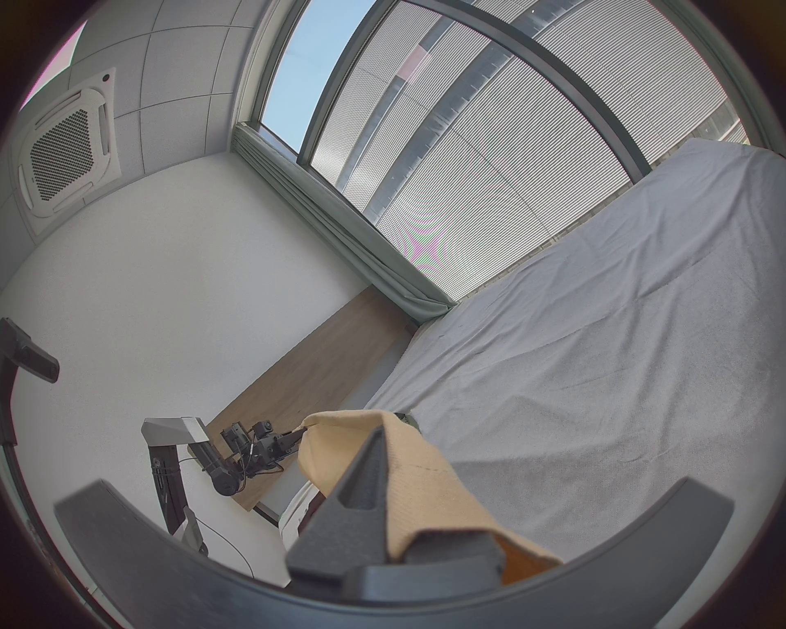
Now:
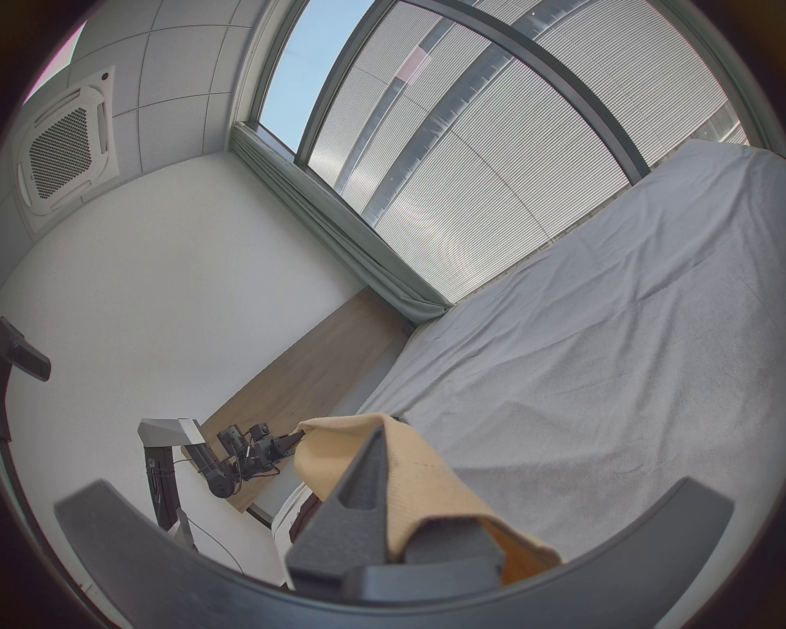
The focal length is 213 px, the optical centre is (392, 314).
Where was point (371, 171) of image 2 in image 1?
[372, 170]
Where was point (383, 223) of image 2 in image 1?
[385, 222]
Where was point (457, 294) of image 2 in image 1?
[459, 292]
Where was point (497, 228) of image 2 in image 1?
[499, 226]
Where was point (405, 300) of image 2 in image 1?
[408, 298]
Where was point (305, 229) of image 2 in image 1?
[307, 229]
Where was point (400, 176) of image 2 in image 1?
[401, 174]
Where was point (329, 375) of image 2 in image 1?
[334, 373]
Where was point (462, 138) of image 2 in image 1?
[463, 136]
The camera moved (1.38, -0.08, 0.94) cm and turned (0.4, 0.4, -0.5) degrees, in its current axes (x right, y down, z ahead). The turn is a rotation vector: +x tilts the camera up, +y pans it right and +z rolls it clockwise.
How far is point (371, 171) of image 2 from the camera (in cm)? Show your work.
Same point in image 1: (372, 170)
Lens distortion: too large to triangulate
Estimated depth ≈ 120.1 cm
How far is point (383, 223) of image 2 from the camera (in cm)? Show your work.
Same point in image 1: (385, 222)
Lens distortion: small
Corrected for the turn = (385, 222) rotated by (-0.4, -0.4, 0.5) degrees = (384, 224)
Disparity in x = 384 - 383 = 1 px, too small to triangulate
Estimated depth ≈ 134.8 cm
